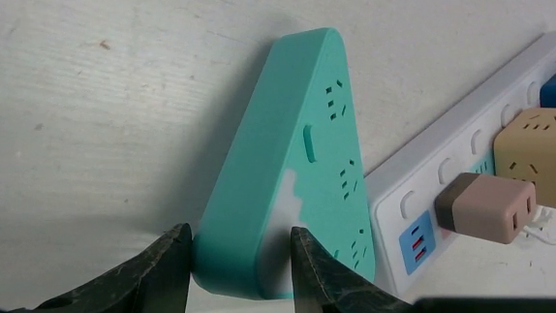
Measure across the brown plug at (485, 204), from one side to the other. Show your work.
Physical size ≈ 4.3 cm
Opposite edges: (480, 238), (490, 175)
Size in the image = √((490 - 480)² + (238 - 175)²) = 64 px
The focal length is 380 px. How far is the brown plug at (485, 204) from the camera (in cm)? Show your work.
Distance from the camera = focal length · physical size / size in the image = 380 · 4.3 / 64 = 25.5 cm
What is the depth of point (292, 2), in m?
0.203
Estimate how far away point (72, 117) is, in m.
0.156
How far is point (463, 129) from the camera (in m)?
0.260
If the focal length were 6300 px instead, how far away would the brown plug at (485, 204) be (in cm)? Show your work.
Distance from the camera = focal length · physical size / size in the image = 6300 · 4.3 / 64 = 423.3 cm
